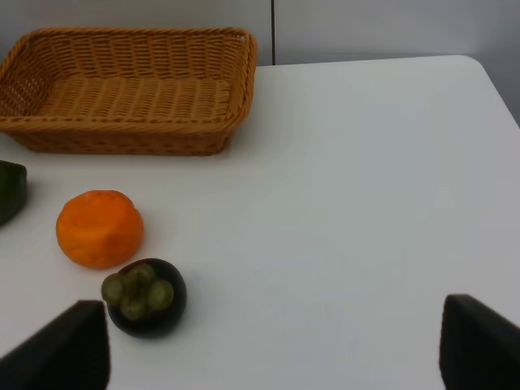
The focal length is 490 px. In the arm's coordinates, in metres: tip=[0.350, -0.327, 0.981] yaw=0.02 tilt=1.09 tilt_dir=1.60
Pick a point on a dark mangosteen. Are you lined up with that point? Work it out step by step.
Dark mangosteen: pixel (147, 296)
Spot straight below the gripper: below the image
Offset right in the image ≈ -0.096 m
Offset up in the image ≈ 0.131 m
Image right, in the arm's axes = (cos(yaw), sin(yaw)) = (cos(0.02), sin(0.02)) = (1.000, 0.020)
Image up, in the arm's axes = (-sin(yaw), cos(yaw)) = (-0.020, 1.000)
Move = offset right × image right + offset up × image up = -0.096 × (1.000, 0.020) + 0.131 × (-0.020, 1.000) = (-0.099, 0.129) m
Goal = tip + move = (0.350, -0.327) + (-0.099, 0.129) = (0.251, -0.198) m
Length of the move = √((-0.099)² + 0.129²) = 0.163 m
Lined up (within 0.02 m)? 0.163 ≥ 0.02, so no
